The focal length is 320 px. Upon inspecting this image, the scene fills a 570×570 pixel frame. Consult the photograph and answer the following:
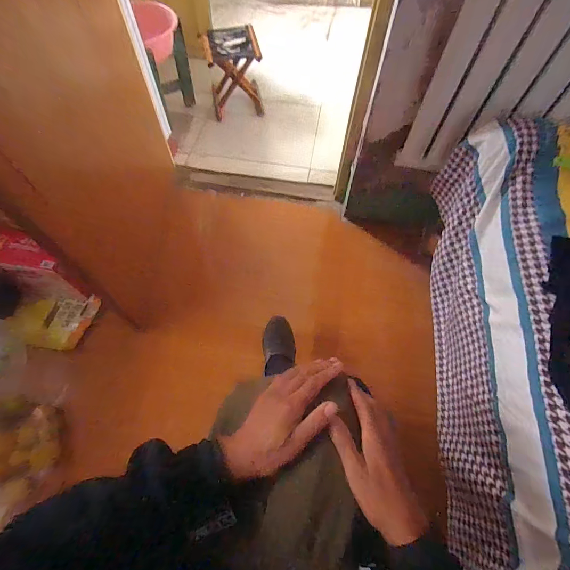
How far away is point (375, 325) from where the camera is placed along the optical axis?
1.161 metres

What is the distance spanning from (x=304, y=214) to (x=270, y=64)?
3.352ft

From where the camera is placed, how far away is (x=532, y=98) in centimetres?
77.7

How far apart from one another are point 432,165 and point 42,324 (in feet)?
4.433

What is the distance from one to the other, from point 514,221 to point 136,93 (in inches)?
46.04

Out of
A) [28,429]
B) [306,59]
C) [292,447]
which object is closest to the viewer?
[292,447]

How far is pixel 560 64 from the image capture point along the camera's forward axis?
0.709 metres

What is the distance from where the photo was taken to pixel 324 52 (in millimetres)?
1891

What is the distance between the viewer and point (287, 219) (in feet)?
4.750

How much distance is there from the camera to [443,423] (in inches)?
33.53

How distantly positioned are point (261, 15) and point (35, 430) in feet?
7.818

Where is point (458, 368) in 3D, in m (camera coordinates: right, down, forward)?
(0.450, 0.216, 0.831)

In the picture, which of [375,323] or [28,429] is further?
[375,323]

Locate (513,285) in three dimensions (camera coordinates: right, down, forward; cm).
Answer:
(49.7, 0.1, 69.8)

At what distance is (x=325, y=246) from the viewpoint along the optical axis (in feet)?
4.656

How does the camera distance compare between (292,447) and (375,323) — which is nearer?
(292,447)

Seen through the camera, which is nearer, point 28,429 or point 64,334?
point 28,429

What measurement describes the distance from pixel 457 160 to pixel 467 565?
3.147 ft

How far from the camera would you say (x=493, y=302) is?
2.414ft

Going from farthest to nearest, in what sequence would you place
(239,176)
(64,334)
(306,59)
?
(306,59) → (239,176) → (64,334)

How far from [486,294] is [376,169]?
0.579 meters

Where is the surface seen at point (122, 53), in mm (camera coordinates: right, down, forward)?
(-480, -683, 948)

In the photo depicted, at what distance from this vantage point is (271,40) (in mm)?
1881
